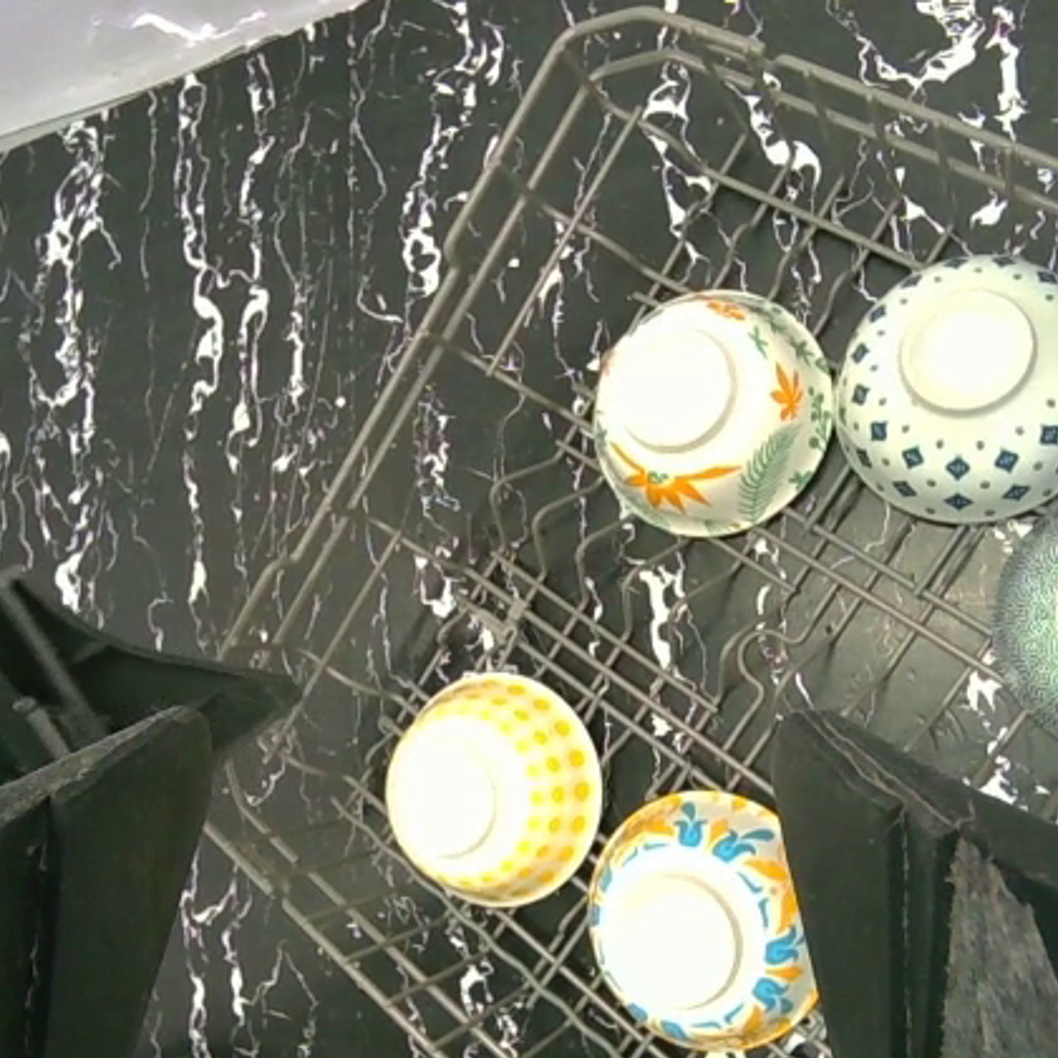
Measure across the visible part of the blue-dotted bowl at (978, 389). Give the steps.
Physical span ≈ 10.7 cm
Opposite edges: (978, 258), (978, 520)
Apparent span = 520 - 258 = 262 px
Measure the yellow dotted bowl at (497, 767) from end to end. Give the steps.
Physical span ≈ 10.7 cm
Opposite edges: (436, 879), (563, 700)
Apparent span = sqrt((563 - 436)^2 + (879 - 700)^2) = 219 px
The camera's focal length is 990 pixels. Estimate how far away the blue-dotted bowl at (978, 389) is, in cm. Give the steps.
Distance from the camera = focal length * physical span / apparent span = 990 * 10.7 / 262 = 40.4 cm
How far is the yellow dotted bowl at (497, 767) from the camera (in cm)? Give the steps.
Distance from the camera = focal length * physical span / apparent span = 990 * 10.7 / 219 = 48.4 cm
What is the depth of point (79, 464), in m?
0.707
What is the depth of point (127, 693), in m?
0.361
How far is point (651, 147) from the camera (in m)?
0.526
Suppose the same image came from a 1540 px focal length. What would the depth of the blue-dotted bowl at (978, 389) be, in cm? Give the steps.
Distance from the camera = focal length * physical span / apparent span = 1540 * 10.7 / 262 = 62.9 cm
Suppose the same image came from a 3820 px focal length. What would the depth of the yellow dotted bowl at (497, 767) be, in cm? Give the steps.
Distance from the camera = focal length * physical span / apparent span = 3820 * 10.7 / 219 = 186.6 cm
